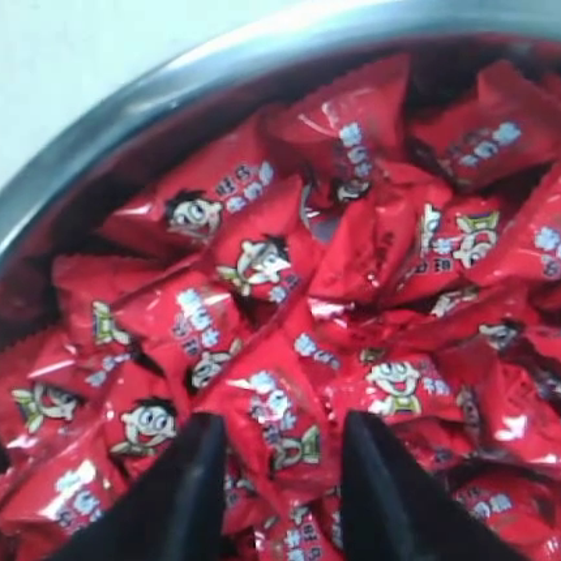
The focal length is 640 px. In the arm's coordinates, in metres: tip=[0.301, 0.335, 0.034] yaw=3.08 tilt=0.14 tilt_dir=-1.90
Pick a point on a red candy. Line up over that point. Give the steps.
Red candy: at (506, 129)
Spot straight below the gripper: (283, 436)
Gap right in the picture ≈ 0.043 m
Gap up in the picture ≈ 0.061 m
Picture right, in the arm's axes = (cos(yaw), sin(yaw)) = (cos(3.08), sin(3.08)) = (-0.998, 0.062)
Picture up, in the arm's axes = (-sin(yaw), cos(yaw)) = (-0.062, -0.998)
Move = gap right × picture right + gap up × picture up = 0.043 × (-0.998, 0.062) + 0.061 × (-0.062, -0.998) = (-0.047, -0.058) m
Target = tip + move = (0.301, 0.335) + (-0.047, -0.058) = (0.254, 0.277) m
Length of the move = √((-0.047)² + (-0.058)²) = 0.075 m
Lined up already (within 0.02 m)? 0.075 ≥ 0.02, so no
